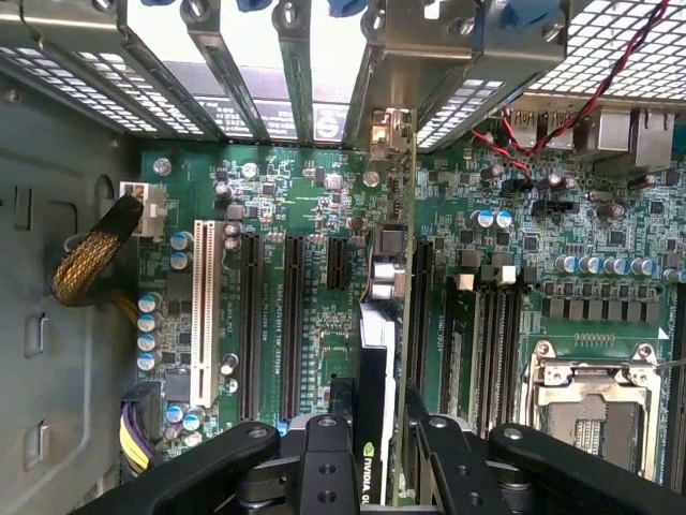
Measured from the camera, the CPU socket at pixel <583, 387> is 21.3 cm away.
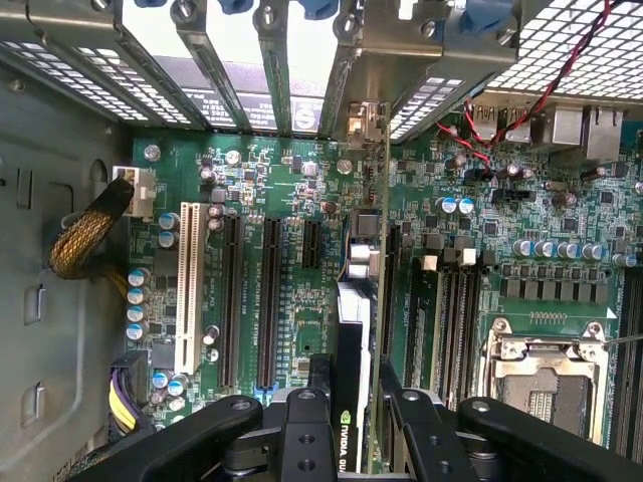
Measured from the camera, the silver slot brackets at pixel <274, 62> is 11.6 cm away.
